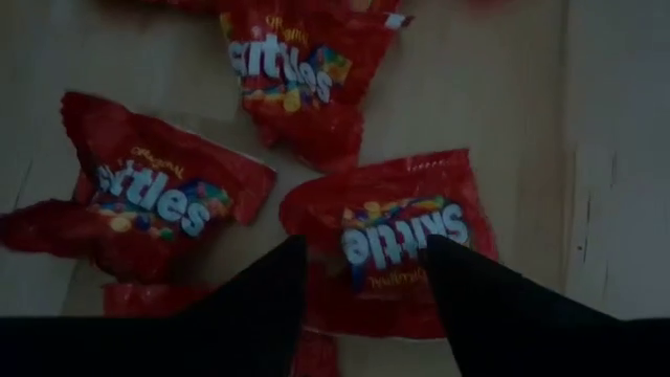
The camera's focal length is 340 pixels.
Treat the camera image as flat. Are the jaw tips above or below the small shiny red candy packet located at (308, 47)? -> Below.
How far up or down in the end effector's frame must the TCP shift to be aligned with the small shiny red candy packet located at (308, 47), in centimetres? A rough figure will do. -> Up: 6 centimetres.
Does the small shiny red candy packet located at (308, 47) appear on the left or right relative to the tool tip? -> Left.
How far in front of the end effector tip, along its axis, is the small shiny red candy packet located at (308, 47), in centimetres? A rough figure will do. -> 3 centimetres.
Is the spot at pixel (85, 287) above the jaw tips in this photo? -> No.
